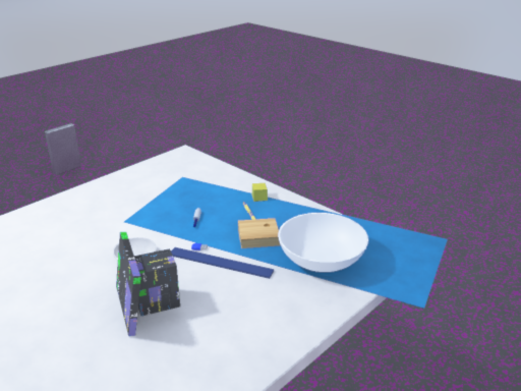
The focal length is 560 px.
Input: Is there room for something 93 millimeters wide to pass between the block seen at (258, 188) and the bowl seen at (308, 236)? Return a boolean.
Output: True
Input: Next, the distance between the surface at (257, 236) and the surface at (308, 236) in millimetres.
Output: 105 millimeters
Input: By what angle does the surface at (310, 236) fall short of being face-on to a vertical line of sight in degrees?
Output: 38 degrees
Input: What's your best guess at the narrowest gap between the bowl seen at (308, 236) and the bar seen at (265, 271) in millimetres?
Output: 36 millimeters
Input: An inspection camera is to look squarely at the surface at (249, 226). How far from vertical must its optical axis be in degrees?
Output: 0 degrees
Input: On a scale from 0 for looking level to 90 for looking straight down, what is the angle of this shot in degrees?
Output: 29 degrees
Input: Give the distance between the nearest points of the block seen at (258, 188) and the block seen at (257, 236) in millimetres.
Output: 112 millimeters
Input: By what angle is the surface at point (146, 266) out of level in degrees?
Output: 1 degree
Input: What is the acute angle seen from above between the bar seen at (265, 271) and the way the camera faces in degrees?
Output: 70 degrees
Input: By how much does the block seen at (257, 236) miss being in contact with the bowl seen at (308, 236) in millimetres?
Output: 16 millimeters
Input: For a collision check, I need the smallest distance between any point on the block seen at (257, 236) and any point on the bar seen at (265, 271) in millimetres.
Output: 47 millimeters
